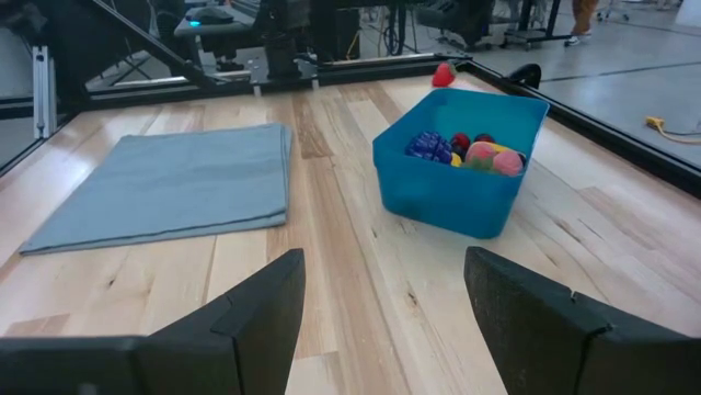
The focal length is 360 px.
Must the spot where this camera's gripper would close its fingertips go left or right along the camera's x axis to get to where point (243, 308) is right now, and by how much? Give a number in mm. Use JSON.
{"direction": "left", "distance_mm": 31}

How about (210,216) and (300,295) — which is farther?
(210,216)

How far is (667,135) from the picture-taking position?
2.310m

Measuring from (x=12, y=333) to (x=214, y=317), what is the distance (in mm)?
281

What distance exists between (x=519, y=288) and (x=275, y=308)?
0.173ft

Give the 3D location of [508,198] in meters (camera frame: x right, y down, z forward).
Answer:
(0.121, -0.001, 0.271)

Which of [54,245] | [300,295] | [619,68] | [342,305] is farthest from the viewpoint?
[619,68]

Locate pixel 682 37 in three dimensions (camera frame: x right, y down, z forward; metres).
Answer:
(4.101, -1.988, 4.351)

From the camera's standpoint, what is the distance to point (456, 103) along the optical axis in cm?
40.2

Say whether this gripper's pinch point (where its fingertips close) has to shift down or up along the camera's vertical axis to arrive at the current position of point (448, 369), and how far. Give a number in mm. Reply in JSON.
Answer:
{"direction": "down", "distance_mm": 83}

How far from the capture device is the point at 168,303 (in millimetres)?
257

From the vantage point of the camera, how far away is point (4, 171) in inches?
17.17

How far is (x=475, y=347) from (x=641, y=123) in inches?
120.49

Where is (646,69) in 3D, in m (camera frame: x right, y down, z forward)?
(2.923, -1.276, 3.468)

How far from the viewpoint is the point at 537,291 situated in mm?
74

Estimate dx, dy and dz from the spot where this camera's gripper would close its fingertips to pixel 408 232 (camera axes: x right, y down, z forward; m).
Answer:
(0.040, 0.011, 0.205)

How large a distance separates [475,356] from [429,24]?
41.8cm

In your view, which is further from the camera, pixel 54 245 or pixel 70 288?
pixel 54 245

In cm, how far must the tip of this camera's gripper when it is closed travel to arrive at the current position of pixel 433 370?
13.6

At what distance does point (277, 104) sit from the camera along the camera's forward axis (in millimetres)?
601

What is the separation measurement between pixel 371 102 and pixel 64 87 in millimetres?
512

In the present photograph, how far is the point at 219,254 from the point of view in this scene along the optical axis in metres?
0.300

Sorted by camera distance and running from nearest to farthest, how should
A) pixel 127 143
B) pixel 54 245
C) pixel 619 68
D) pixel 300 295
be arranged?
pixel 300 295, pixel 54 245, pixel 127 143, pixel 619 68

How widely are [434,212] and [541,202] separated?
0.119m

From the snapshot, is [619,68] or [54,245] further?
[619,68]

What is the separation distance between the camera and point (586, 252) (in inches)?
11.16

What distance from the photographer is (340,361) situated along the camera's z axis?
0.216m
